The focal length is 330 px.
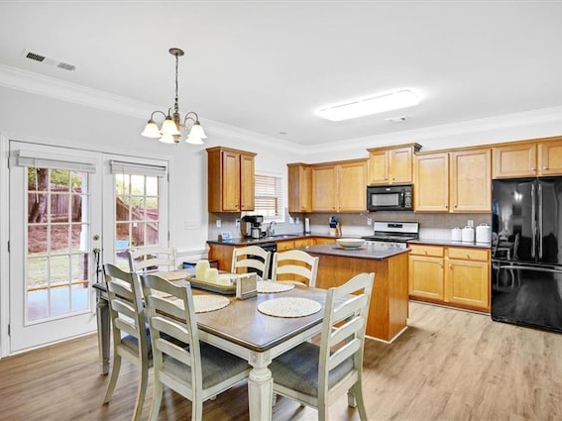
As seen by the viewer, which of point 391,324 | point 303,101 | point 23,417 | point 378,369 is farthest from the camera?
point 303,101

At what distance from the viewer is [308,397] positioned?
1627 millimetres

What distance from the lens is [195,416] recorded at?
5.31ft

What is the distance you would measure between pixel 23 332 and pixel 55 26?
270cm

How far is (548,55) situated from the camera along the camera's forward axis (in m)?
2.69

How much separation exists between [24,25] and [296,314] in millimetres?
2703

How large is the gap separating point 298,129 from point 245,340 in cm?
417

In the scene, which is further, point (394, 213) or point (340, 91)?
point (394, 213)

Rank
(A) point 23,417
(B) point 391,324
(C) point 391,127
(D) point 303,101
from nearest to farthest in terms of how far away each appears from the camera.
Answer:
1. (A) point 23,417
2. (B) point 391,324
3. (D) point 303,101
4. (C) point 391,127

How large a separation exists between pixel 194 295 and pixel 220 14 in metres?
1.88

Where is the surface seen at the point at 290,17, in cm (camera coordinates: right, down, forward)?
(7, -129, 219)

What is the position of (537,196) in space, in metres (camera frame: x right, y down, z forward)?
(2.82, -0.15, 3.55)

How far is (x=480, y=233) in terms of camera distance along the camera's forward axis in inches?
175

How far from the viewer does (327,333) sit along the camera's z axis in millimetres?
1565

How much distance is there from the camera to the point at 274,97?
3737mm

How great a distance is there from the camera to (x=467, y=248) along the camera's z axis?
13.7ft

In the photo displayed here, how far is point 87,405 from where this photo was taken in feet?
7.45

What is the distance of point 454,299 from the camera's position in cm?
431

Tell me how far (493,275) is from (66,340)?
4774 mm

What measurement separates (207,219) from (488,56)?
375cm

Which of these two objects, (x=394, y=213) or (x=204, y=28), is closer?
(x=204, y=28)

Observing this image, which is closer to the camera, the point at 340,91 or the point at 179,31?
the point at 179,31

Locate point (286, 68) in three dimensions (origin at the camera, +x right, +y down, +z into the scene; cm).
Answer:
(6, -129, 298)
